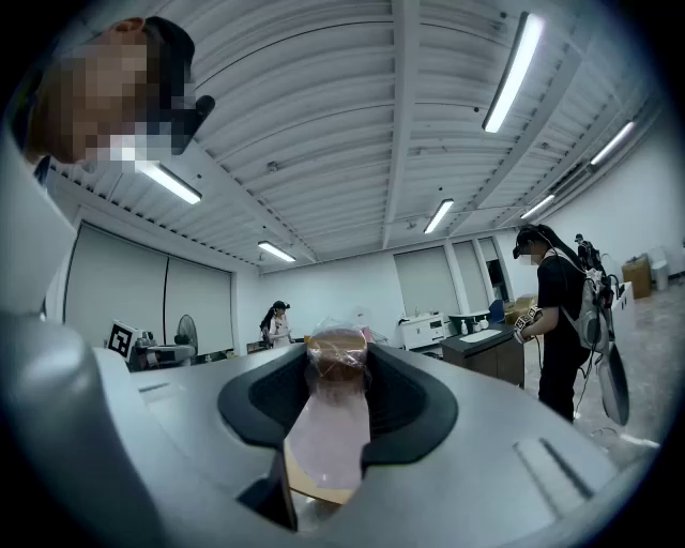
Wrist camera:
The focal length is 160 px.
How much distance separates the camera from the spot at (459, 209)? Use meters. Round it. 3.0
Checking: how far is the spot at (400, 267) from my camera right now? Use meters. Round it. 4.4
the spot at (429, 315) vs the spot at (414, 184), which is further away spot at (429, 315)
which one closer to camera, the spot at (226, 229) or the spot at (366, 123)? spot at (366, 123)
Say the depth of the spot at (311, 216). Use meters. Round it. 2.7
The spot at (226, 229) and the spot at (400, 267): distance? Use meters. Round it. 4.3
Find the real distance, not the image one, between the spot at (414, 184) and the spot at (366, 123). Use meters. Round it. 1.3
